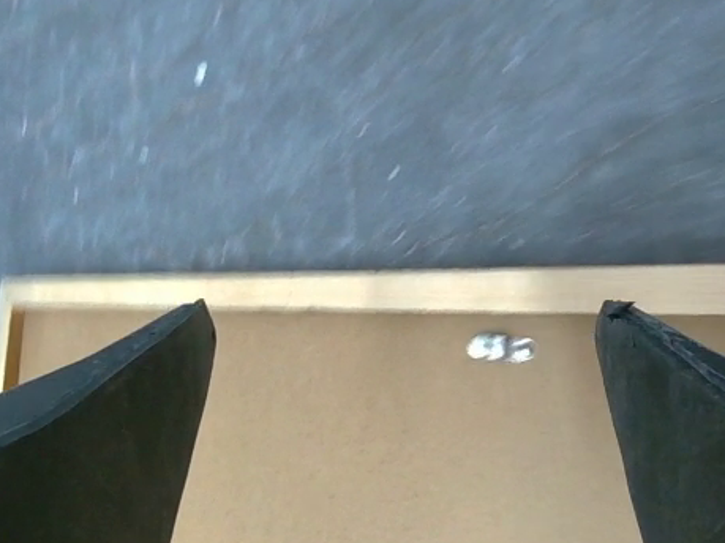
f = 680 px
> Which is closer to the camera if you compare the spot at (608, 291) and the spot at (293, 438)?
The spot at (608, 291)
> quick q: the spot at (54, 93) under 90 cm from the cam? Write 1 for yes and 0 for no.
1
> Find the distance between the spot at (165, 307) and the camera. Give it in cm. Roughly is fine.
33 cm
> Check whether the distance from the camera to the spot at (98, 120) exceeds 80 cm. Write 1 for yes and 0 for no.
0
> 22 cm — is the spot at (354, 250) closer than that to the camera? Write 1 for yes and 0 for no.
0
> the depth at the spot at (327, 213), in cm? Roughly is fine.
30 cm
